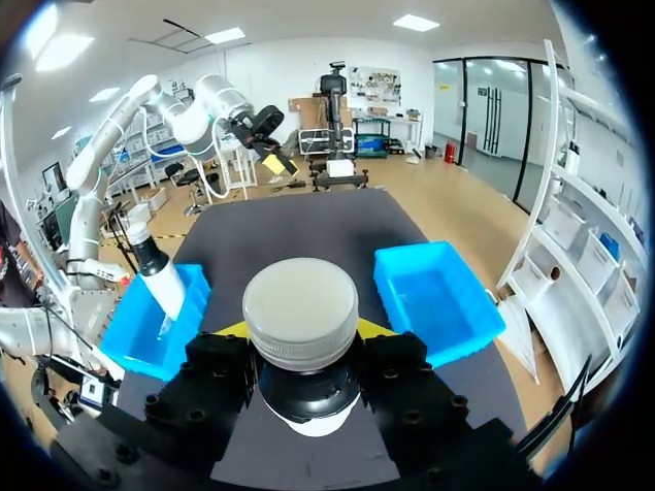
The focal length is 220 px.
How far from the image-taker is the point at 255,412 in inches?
8.87

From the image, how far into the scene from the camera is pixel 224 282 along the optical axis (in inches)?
16.94

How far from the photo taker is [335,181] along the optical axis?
247.1 cm

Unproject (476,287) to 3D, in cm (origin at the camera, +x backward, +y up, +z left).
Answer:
(-32.0, -7.6, -26.7)

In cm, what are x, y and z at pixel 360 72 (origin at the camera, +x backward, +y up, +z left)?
(-323.9, 335.9, -69.9)

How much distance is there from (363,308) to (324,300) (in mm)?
324

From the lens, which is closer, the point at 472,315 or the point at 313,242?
the point at 472,315

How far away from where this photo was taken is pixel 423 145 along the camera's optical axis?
13.645 feet

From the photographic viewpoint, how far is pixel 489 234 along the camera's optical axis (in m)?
1.77

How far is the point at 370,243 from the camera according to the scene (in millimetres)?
531

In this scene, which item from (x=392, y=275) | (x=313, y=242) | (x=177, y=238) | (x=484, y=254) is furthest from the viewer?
(x=177, y=238)

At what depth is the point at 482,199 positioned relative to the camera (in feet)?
7.77

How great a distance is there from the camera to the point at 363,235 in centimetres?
55.9

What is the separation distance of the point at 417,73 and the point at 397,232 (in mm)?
4800

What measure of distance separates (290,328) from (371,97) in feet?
15.42

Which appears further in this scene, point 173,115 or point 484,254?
point 484,254

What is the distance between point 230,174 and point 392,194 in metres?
2.38

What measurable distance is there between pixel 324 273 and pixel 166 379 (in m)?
0.31

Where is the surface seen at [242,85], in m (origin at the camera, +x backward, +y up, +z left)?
(-3.049, 3.018, 1.547)

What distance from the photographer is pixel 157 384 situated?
0.23m

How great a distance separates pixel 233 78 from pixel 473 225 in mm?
4521

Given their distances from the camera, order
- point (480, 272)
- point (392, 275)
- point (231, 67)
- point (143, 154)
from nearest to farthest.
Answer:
point (392, 275) < point (480, 272) < point (231, 67) < point (143, 154)

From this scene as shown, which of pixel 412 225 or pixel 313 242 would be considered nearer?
pixel 313 242
